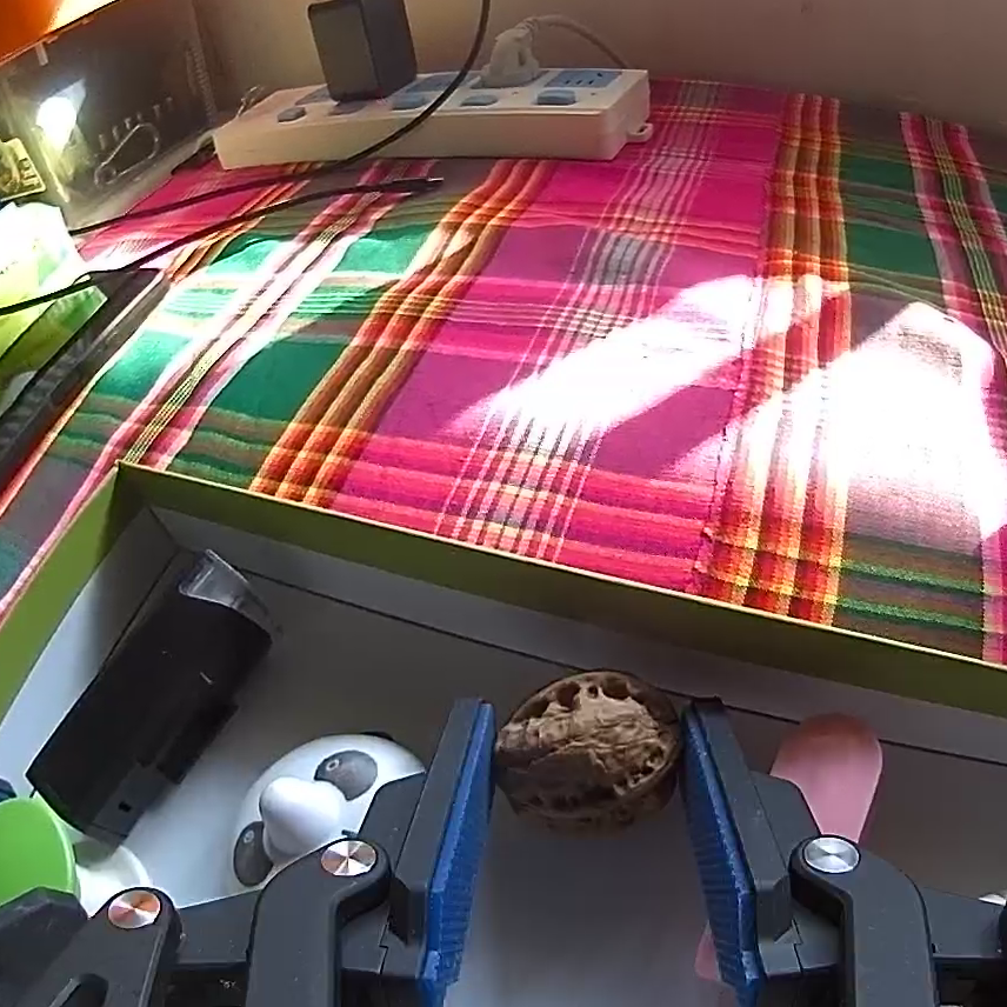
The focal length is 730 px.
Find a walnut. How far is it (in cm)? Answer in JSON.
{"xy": [587, 754], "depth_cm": 10.9}
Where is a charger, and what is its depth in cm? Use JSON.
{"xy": [359, 26], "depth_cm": 29.5}
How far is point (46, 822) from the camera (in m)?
0.10
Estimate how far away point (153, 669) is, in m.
0.13
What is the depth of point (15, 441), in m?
0.21
